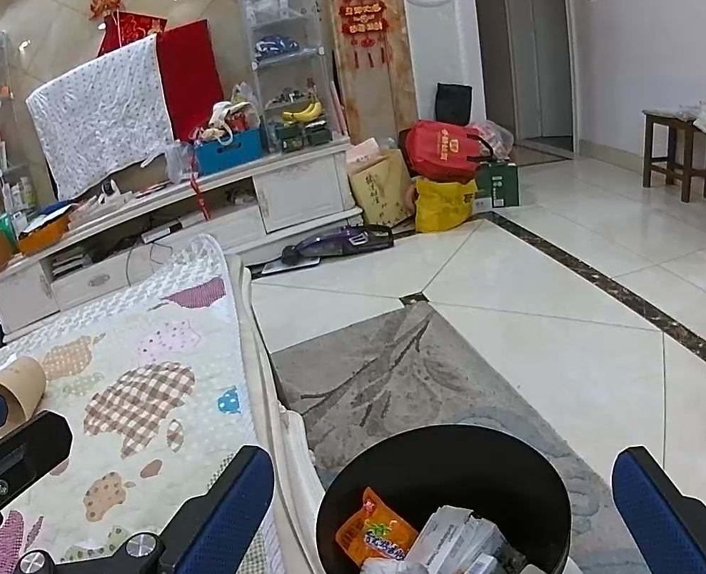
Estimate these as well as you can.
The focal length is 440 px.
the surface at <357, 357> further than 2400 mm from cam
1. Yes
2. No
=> 2
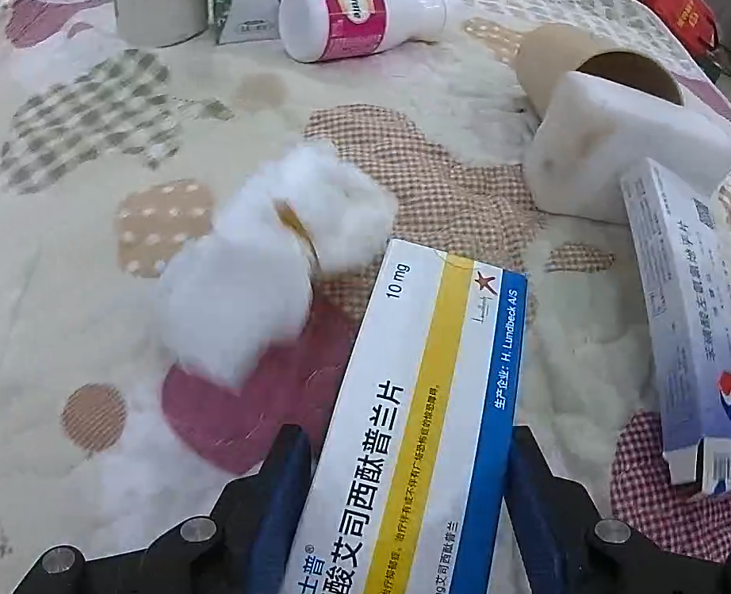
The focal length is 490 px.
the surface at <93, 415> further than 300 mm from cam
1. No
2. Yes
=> 1
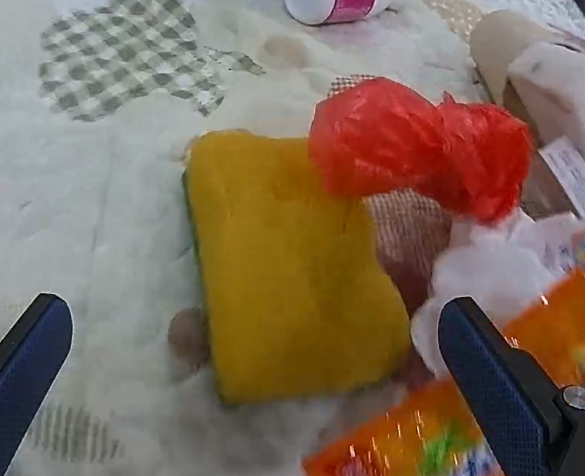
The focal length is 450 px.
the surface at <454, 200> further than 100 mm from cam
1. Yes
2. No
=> 1
